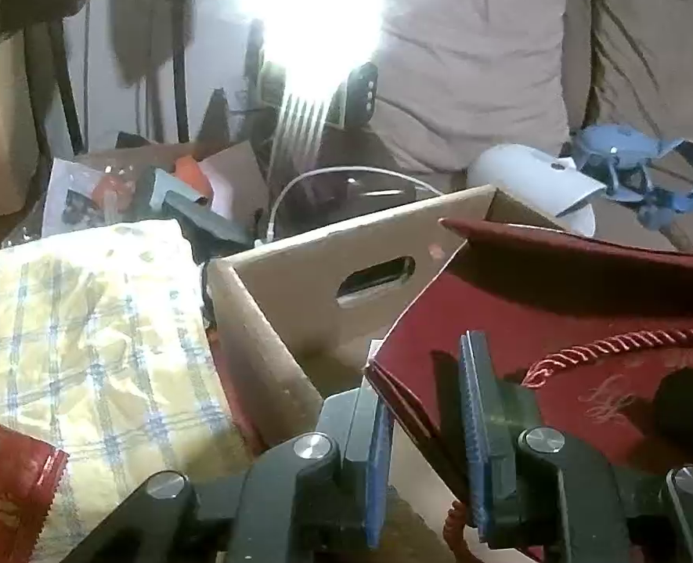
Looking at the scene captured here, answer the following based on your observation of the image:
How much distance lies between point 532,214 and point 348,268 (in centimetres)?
15.0

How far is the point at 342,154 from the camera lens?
513 mm

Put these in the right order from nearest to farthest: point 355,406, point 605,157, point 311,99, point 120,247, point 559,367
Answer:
1. point 355,406
2. point 559,367
3. point 120,247
4. point 311,99
5. point 605,157

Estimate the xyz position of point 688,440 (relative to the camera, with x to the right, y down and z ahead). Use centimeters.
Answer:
(9.1, 4.7, 10.3)

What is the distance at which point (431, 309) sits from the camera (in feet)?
0.48

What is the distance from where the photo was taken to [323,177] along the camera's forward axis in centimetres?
47.7

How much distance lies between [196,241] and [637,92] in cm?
107.7

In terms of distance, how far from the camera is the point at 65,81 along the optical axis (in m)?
0.73

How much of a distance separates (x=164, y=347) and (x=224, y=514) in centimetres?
20.3

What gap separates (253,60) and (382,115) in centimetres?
41.5

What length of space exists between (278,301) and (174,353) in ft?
0.28

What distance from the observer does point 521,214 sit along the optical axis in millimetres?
361

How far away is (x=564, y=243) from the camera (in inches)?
5.94

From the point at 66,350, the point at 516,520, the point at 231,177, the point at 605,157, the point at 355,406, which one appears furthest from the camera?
the point at 605,157

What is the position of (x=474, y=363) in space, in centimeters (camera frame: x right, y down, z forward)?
(3.0, 2.0, 10.9)

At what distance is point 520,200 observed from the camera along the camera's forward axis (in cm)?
36.3

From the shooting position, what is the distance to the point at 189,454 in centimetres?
21.1

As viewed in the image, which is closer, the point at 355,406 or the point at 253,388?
the point at 355,406

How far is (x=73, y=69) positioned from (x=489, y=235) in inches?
42.40

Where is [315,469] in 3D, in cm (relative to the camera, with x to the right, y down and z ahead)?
(-0.6, 3.2, 7.9)

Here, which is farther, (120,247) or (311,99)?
(311,99)

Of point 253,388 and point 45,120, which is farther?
point 45,120

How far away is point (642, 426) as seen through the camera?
11.4cm
